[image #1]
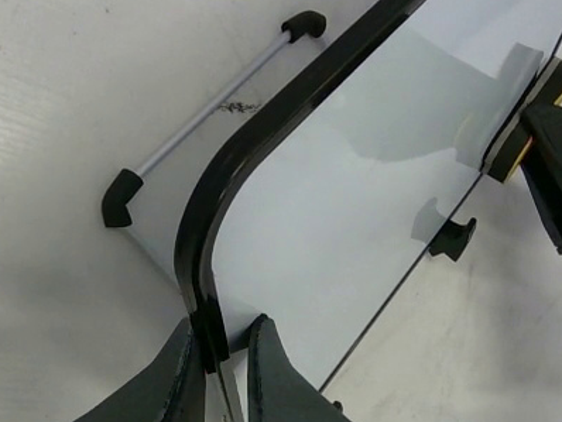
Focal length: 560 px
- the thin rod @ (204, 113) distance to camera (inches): 10.4
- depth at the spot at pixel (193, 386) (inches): 4.2
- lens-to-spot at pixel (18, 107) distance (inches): 8.3
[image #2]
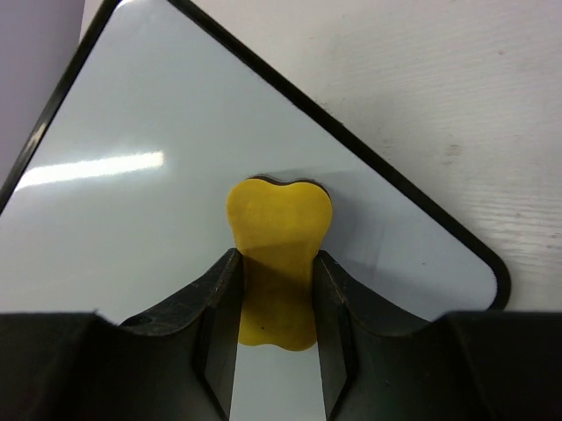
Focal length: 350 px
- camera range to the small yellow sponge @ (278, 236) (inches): 5.1
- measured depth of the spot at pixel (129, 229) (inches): 6.1
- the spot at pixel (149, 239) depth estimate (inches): 6.1
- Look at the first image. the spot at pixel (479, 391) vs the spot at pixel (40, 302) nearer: spot at pixel (40, 302)
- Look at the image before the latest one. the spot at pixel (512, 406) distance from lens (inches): 17.7
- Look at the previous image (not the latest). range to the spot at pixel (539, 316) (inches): 18.3
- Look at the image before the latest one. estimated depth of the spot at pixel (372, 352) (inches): 13.4
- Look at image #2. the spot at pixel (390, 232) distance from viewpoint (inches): 5.6
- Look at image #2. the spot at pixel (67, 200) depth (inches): 6.1
